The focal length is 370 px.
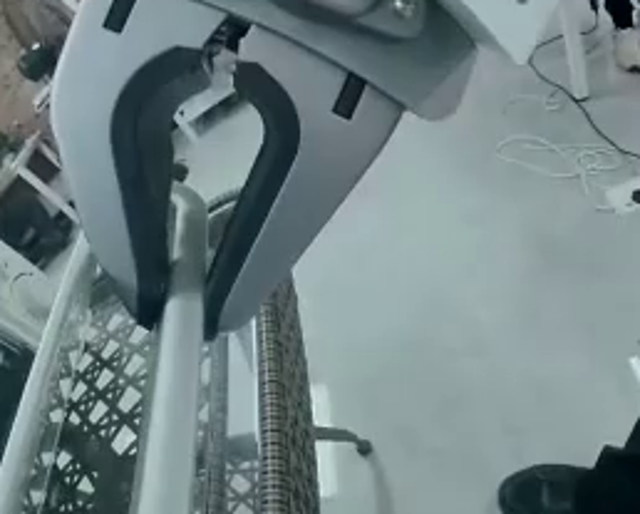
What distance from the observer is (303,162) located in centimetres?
12.5

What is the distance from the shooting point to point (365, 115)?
0.126 metres

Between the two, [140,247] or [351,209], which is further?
[351,209]

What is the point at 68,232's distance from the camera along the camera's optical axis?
2.865 meters

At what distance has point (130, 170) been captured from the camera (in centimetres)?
11.6

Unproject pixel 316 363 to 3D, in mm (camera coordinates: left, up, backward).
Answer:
(0, -292, -1079)

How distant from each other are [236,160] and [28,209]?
1.715m

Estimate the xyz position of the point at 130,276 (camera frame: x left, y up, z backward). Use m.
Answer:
(0.064, -0.004, -0.122)

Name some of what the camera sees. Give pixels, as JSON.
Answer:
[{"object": "bar", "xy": [162, 463]}]

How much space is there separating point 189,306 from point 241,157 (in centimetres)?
228.7

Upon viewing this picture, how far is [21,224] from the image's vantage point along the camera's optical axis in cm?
238.0

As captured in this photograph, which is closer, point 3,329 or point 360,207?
point 3,329

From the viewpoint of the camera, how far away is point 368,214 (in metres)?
1.465

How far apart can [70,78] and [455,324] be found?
1.042m

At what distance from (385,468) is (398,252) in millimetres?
669

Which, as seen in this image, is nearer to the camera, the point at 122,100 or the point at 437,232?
the point at 122,100

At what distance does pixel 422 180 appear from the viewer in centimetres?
148.5

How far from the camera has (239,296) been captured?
135 millimetres
